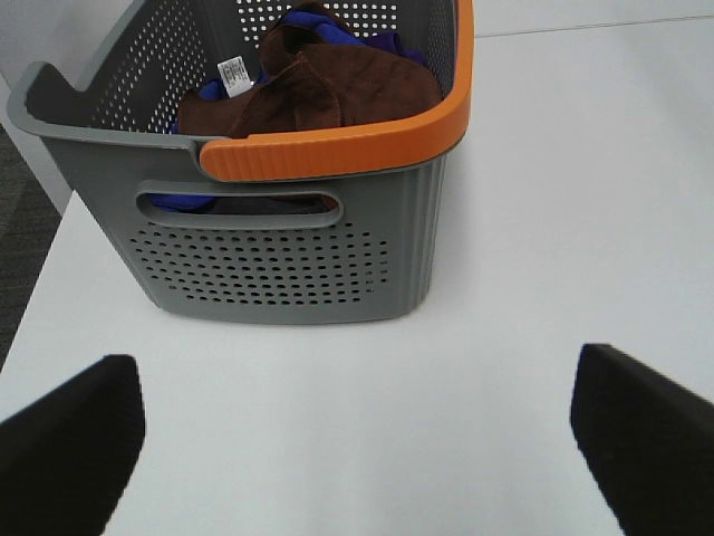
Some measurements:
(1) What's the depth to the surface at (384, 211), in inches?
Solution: 12.7 in.
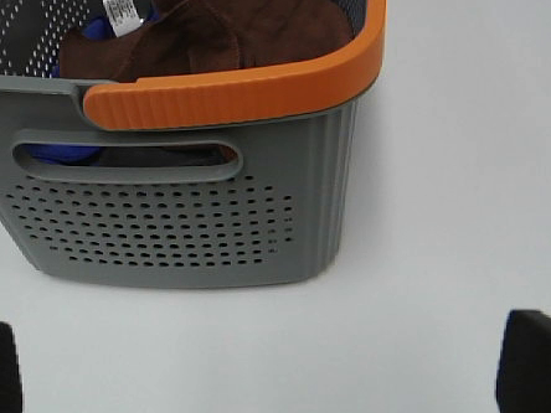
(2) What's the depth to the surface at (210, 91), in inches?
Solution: 10.7 in.
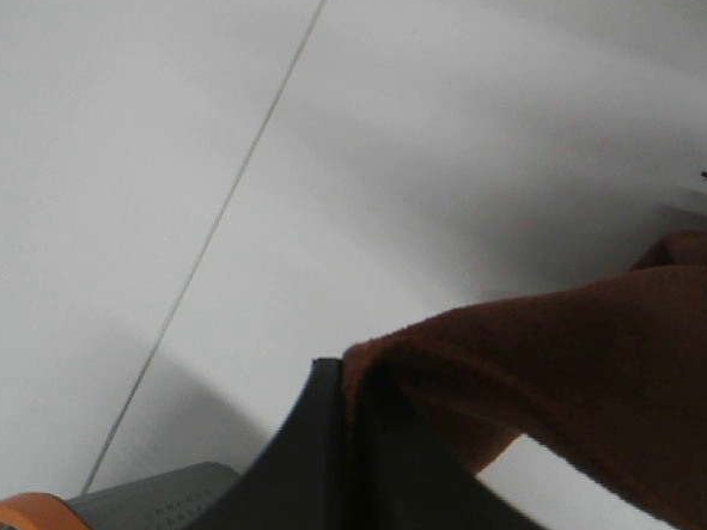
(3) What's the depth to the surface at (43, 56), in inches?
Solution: 24.5 in.
